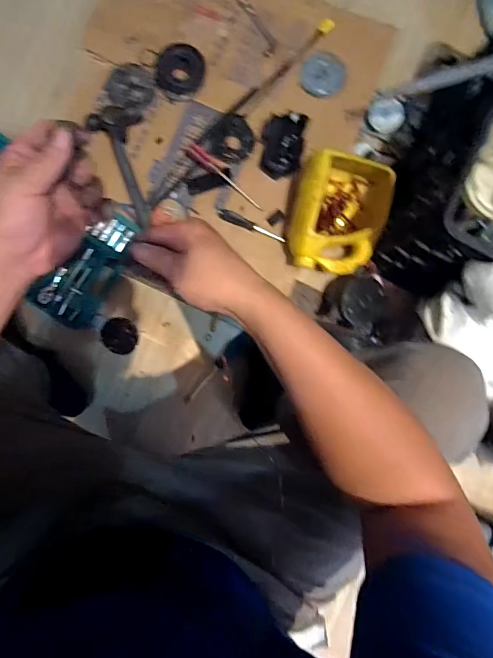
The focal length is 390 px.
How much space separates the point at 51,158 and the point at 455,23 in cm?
109.1

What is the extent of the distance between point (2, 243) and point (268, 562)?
41.9cm

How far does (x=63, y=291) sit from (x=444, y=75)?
32.91 inches

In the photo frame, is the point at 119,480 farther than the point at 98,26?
No

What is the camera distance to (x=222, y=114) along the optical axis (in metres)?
0.84

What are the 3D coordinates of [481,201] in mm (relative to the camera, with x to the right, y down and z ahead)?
(373, -208, 685)

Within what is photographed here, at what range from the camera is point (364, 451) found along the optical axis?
32.7 cm

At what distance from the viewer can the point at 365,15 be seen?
94.9 cm

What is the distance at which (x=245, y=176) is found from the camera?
83.9 centimetres

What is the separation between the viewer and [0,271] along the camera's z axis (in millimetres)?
270

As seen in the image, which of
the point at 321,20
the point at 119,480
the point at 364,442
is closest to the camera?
the point at 364,442

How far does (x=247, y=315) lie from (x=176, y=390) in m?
0.52

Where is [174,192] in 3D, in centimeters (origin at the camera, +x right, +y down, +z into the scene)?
(-16.1, -29.0, 80.1)

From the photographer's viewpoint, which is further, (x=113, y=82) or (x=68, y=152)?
(x=113, y=82)

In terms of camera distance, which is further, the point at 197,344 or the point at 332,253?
the point at 332,253

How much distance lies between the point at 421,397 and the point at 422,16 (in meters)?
1.01

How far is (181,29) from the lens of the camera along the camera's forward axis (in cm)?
85.2

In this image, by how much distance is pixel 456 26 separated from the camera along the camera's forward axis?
0.95 metres

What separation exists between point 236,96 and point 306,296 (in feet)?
1.53

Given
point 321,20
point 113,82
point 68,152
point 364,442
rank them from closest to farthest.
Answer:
point 68,152 → point 364,442 → point 113,82 → point 321,20

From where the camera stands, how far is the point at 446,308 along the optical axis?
2.383 feet

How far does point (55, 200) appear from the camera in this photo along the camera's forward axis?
11.68 inches

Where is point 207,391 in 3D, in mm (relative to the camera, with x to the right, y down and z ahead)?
(-90, 131, 815)
